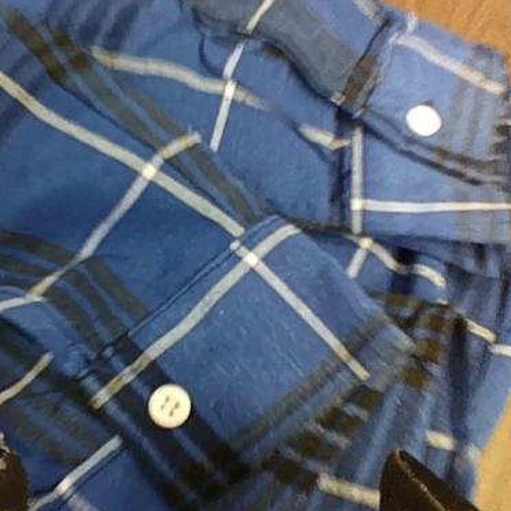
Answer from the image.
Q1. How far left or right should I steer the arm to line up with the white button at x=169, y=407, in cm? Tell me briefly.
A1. About 1.0 cm to the left, I think.

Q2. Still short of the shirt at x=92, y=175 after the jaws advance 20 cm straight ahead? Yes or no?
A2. No.

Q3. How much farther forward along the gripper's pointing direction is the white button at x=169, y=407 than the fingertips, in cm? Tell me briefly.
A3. Approx. 3.2 cm.

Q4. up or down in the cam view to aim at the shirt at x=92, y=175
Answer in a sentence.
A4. It has to go up to point at the shirt at x=92, y=175.

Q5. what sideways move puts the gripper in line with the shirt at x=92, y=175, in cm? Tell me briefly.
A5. Around 3.4 cm to the left.

